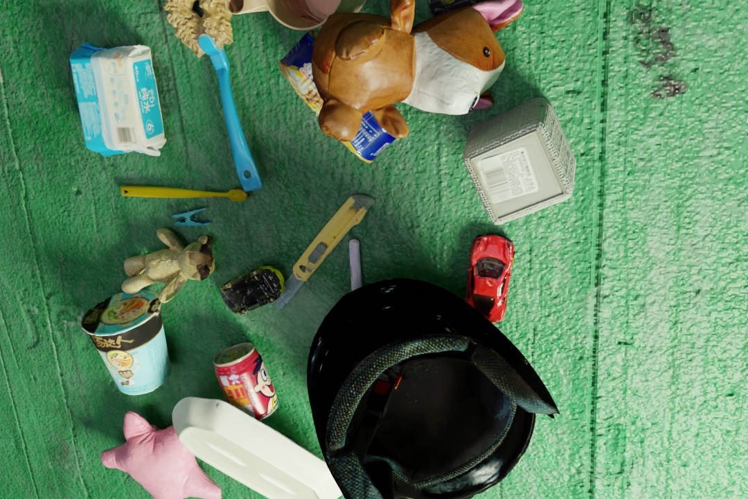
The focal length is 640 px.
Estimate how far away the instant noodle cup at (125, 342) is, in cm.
89.7
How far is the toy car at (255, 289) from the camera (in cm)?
83.5
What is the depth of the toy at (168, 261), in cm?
85.7
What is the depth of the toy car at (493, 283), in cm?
72.3
